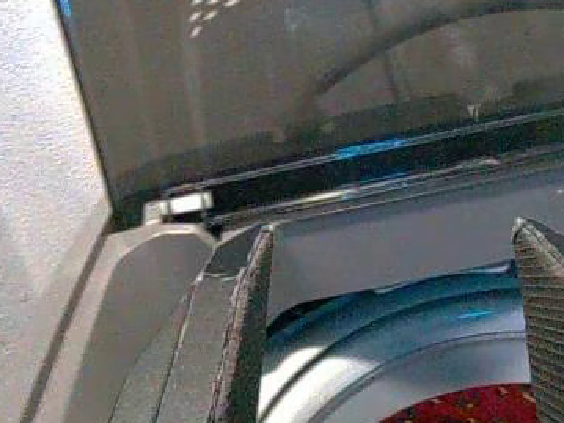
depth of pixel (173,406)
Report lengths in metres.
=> 0.072 m.
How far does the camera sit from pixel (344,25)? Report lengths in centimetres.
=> 38.2 cm.
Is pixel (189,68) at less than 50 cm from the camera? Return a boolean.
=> True
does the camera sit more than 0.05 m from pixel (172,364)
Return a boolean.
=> True
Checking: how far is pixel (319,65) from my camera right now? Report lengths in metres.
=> 0.391 m.
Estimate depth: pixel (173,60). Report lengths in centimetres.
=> 38.2 cm.
